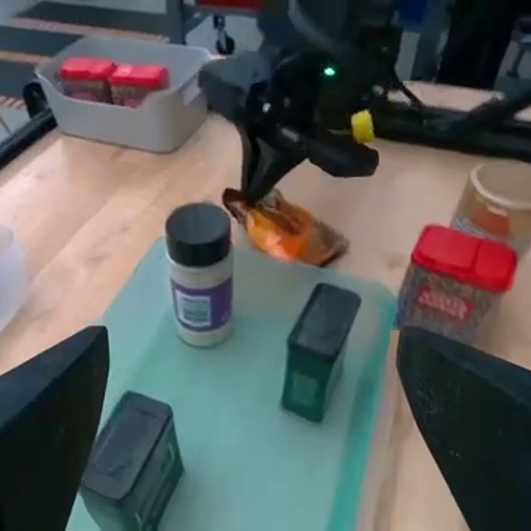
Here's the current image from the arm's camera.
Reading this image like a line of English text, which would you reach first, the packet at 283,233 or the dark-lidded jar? The dark-lidded jar
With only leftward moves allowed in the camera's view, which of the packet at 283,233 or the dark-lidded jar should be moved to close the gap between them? The packet
